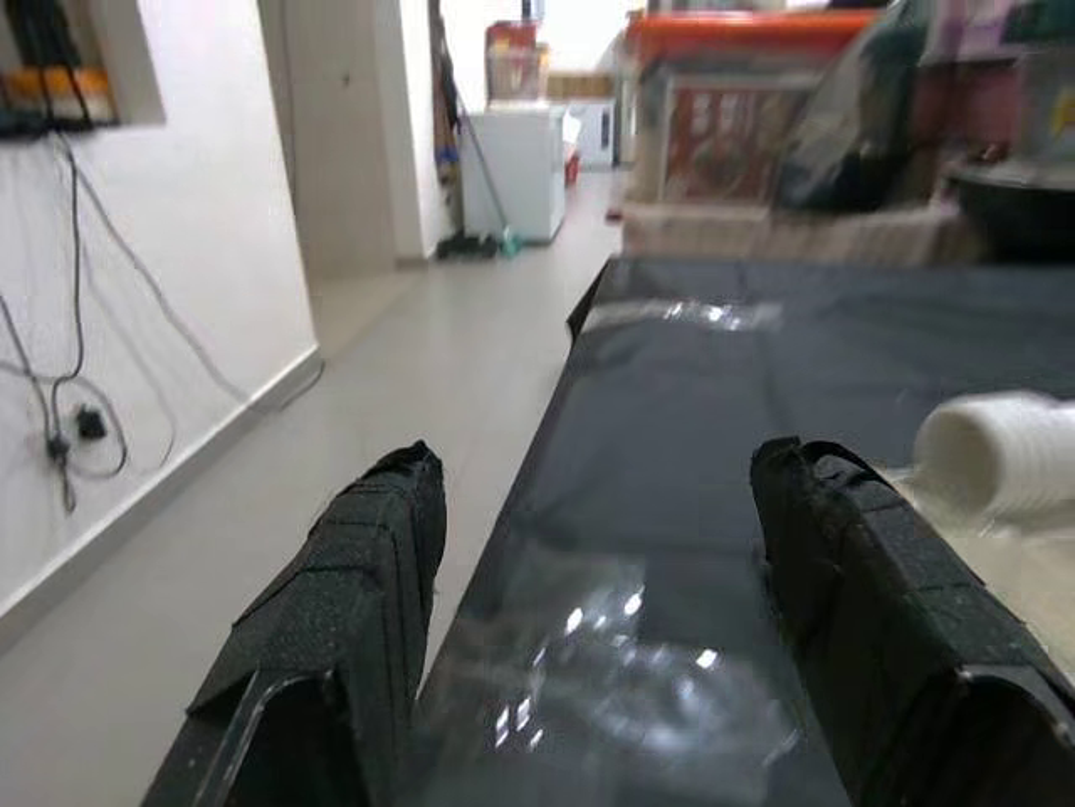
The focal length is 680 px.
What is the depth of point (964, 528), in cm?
26.3
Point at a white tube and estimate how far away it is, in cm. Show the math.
Location: (995, 454)
Edges: (995, 395), (995, 515)
Apparent size = 515 − 395 = 120 px
Physical size ≈ 4.8 cm
Distance from the camera = focal length × physical size ÷ apparent size = 680 × 4.8 ÷ 120 = 27.2 cm
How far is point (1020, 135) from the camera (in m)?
0.908
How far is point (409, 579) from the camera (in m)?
0.082
